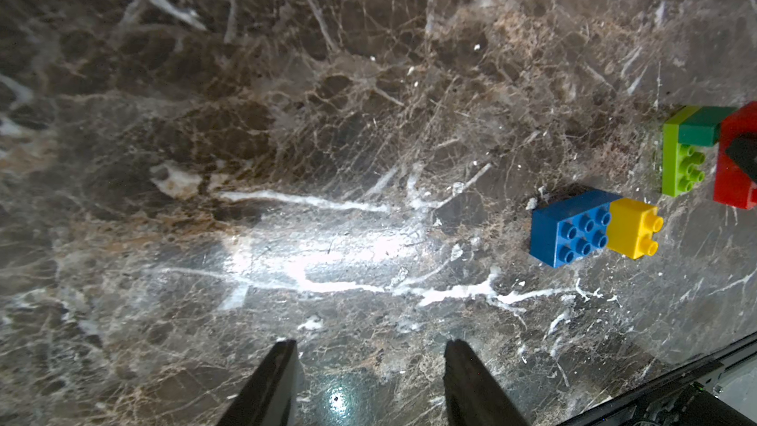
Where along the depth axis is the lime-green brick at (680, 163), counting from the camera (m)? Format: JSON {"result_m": 0.243}
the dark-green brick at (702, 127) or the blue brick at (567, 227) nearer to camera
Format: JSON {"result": "blue brick"}
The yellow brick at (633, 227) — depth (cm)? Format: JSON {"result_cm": 19.2}
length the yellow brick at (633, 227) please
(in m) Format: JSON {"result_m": 0.034}
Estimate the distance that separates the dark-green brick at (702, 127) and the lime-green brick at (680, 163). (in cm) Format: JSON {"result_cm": 3.5}
